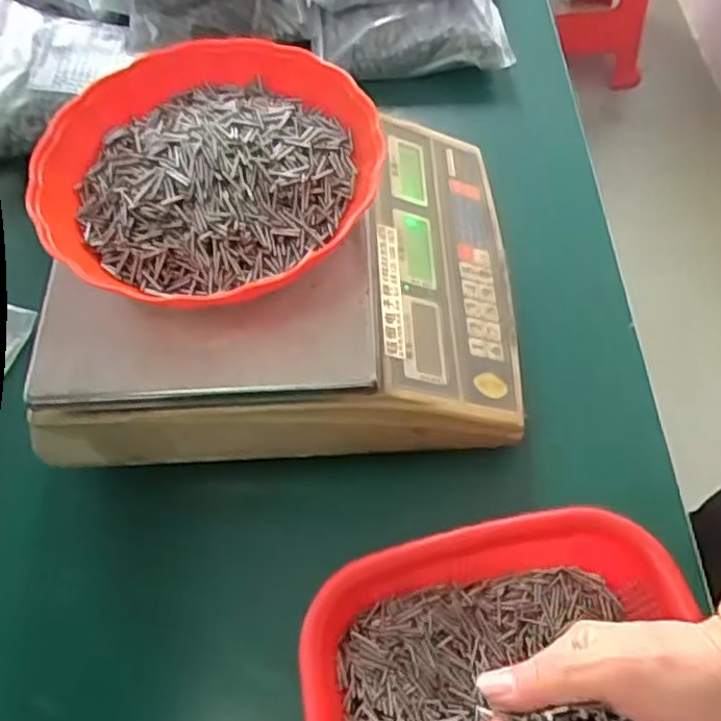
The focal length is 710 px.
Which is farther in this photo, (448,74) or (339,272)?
(448,74)

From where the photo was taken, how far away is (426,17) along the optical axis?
0.648 meters

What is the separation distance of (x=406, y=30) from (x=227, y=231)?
1.119 ft

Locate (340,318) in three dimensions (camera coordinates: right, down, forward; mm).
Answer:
(-12, -25, 425)

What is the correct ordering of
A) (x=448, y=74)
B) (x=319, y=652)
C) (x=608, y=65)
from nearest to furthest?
1. (x=319, y=652)
2. (x=448, y=74)
3. (x=608, y=65)

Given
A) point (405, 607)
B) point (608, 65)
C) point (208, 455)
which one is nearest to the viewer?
point (405, 607)

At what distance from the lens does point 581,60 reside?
1564 millimetres

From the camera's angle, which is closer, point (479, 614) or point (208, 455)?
point (479, 614)

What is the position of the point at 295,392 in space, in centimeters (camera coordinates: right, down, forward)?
(-3.7, 1.8, 41.1)

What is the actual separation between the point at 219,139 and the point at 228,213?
51 millimetres

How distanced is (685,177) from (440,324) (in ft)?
4.747

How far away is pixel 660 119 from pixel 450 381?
1528mm

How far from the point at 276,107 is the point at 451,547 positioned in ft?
0.972

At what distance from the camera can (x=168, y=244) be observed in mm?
427

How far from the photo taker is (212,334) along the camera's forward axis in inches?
16.65

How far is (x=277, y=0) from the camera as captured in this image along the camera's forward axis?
2.177 ft

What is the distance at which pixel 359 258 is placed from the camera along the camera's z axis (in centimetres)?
44.7

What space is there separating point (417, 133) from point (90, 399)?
309 millimetres

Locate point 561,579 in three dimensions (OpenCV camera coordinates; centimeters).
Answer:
(12.1, 13.2, 43.0)

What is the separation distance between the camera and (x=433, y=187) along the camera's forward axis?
52.4 centimetres

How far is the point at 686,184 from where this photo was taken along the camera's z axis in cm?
165.7

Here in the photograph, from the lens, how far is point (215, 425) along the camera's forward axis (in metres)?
0.436

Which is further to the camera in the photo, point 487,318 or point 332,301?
point 487,318
